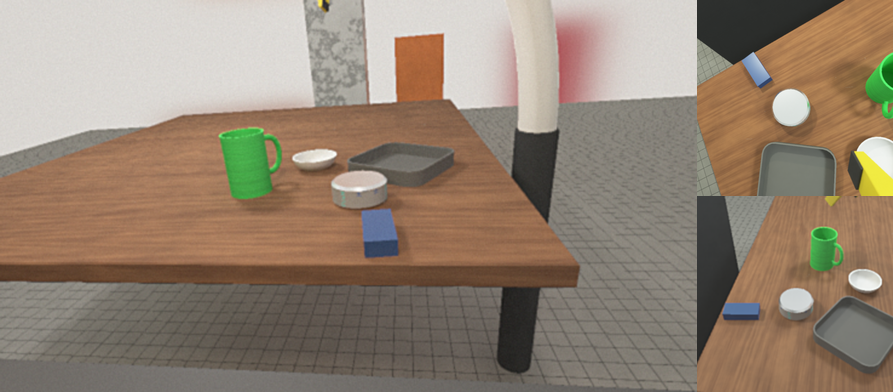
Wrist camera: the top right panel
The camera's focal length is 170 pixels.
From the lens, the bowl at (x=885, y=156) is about 35.3 centimetres away.
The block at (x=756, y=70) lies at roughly 42.0 centimetres from the camera.
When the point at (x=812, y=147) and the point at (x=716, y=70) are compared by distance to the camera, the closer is the point at (x=812, y=147).
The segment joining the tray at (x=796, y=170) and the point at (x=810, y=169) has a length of 3.1 centimetres.
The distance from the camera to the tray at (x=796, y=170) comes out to 37.6 centimetres.
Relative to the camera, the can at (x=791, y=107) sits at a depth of 37.3 centimetres.
